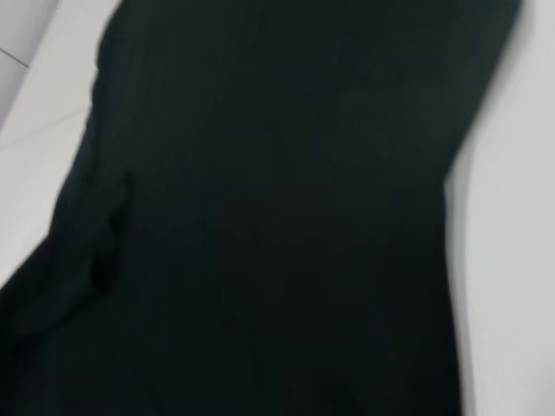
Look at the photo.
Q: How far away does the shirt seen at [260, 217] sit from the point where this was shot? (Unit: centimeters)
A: Approx. 35.4cm.
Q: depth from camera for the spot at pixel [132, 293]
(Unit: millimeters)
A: Approx. 415mm.
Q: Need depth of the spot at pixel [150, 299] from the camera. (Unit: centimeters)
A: Approx. 39.7cm.
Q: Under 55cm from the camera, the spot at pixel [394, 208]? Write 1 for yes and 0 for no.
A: 1
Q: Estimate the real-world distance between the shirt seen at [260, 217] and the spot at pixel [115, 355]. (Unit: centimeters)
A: Approx. 15.7cm.
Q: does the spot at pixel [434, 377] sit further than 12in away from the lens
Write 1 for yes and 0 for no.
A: 0
